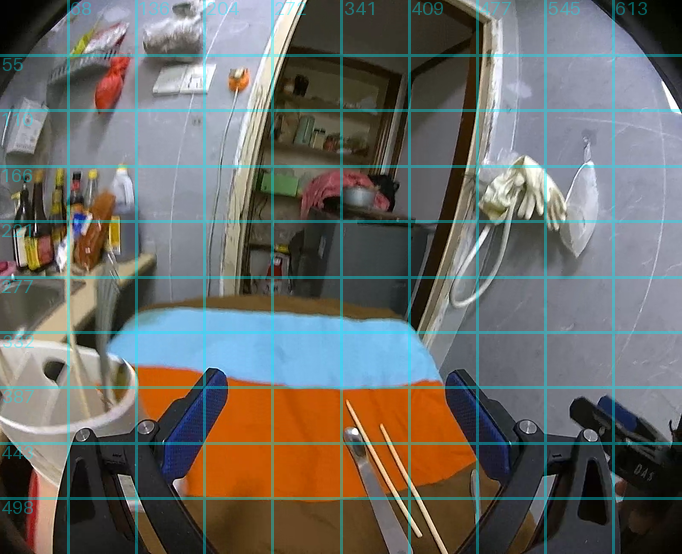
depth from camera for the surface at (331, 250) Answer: 1.10 m
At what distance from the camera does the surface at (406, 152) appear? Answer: 1.52 m
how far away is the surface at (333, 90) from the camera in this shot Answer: 1.57 m
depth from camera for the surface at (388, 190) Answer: 1.65 m
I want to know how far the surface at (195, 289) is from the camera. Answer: 0.68 m
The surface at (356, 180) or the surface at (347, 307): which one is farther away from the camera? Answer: the surface at (356, 180)
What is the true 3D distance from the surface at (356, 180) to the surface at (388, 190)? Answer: 0.23 m
